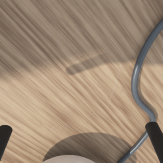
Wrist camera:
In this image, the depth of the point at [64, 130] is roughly 23.9cm.
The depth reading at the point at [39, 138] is 24.6cm.
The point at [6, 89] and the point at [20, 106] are 2.6cm apart.
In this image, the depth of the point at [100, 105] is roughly 22.0cm.
